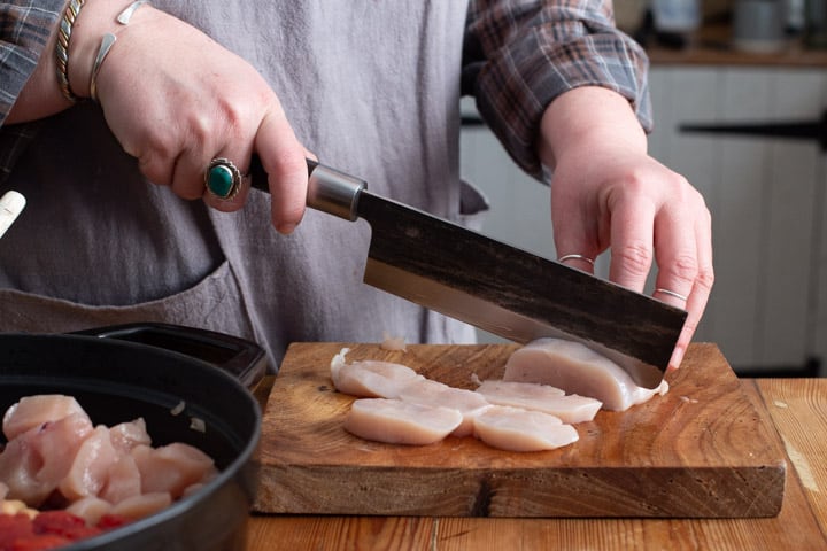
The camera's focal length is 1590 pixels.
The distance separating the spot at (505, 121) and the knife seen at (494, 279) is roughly 0.17m.
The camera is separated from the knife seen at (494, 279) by 0.78m.
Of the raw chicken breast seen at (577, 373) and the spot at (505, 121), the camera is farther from the spot at (505, 121).
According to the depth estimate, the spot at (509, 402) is 0.76m from the camera.
